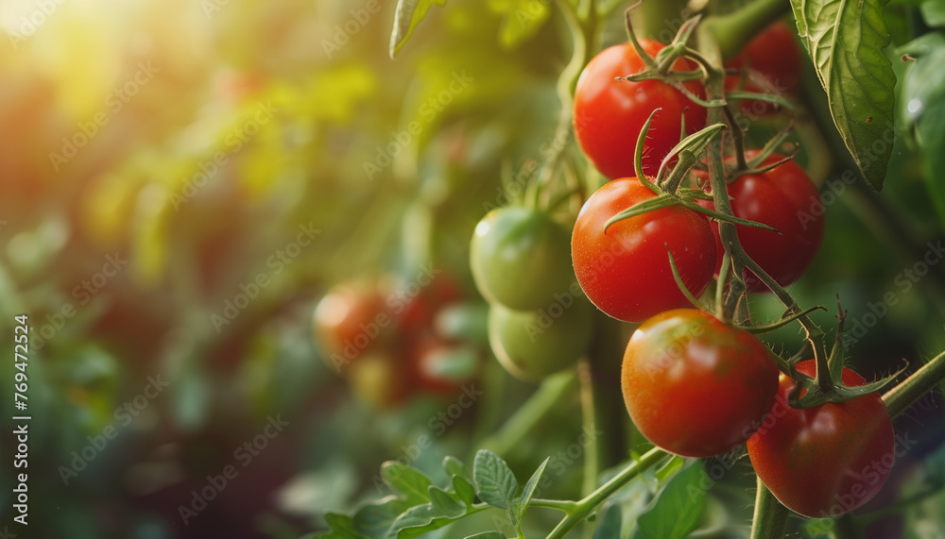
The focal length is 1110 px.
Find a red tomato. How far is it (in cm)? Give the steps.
Pixel: (824, 450)
Endpoints: (756, 471), (892, 429)
Size in the image = sqrt((892 - 756)^2 + (471 - 429)^2) = 142 px
Actual size ≈ 5.6 cm
Distance from the camera = focal length * actual size / size in the image = 1110 * 5.6 / 142 = 43.8 cm
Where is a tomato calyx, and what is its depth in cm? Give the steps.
Pixel: (829, 377)
Endpoints: (788, 394), (903, 366)
Size in the image = sqrt((903 - 788)^2 + (394 - 366)^2) = 118 px
Actual size ≈ 4.6 cm
Distance from the camera = focal length * actual size / size in the image = 1110 * 4.6 / 118 = 43.3 cm
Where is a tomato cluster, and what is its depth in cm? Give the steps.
Pixel: (698, 347)
Endpoints: (623, 45), (804, 513)
Size in the image = sqrt((804 - 623)^2 + (513 - 45)^2) = 502 px
Actual size ≈ 20.0 cm
Distance from the camera = focal length * actual size / size in the image = 1110 * 20.0 / 502 = 44.2 cm
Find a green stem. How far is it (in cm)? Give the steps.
Pixel: (725, 207)
Endpoints: (702, 28), (824, 388)
Size in the image = sqrt((824 - 702)^2 + (388 - 28)^2) = 380 px
Actual size ≈ 14.8 cm
Distance from the camera = focal length * actual size / size in the image = 1110 * 14.8 / 380 = 43.2 cm
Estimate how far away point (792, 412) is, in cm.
43.6
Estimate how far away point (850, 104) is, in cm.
43.2
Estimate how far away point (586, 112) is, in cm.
50.2
